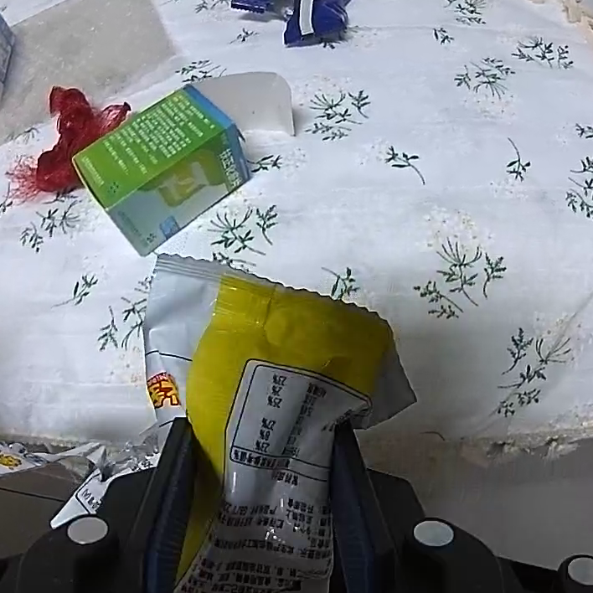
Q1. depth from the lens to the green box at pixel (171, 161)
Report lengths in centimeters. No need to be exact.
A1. 23 centimeters

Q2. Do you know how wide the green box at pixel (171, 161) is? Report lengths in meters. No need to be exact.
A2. 0.07 meters

